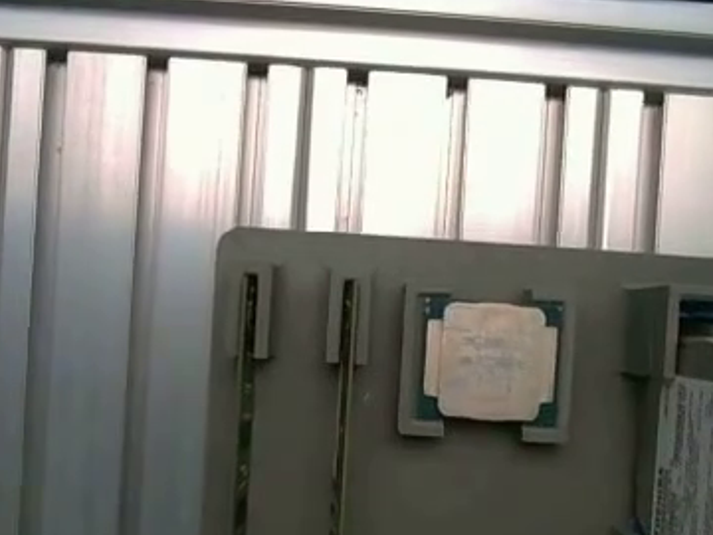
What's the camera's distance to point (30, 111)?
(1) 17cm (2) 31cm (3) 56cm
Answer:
2
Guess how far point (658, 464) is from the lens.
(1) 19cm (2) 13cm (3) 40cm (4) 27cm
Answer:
4
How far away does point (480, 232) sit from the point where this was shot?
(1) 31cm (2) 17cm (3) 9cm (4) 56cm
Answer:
1
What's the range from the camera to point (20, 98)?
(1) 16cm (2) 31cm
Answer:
2
